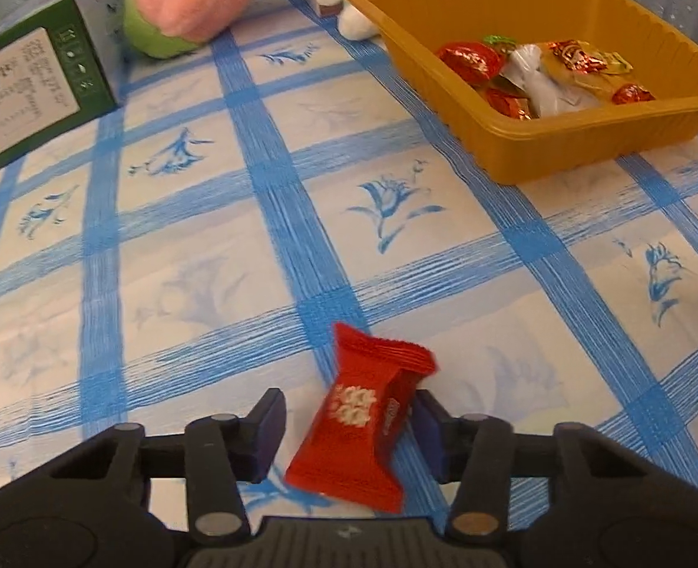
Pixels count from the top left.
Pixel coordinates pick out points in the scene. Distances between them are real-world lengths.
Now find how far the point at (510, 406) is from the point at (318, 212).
About 0.146 m.
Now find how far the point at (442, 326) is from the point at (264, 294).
About 0.088 m.
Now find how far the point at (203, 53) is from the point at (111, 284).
About 0.303 m.
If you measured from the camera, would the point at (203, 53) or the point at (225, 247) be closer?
The point at (225, 247).
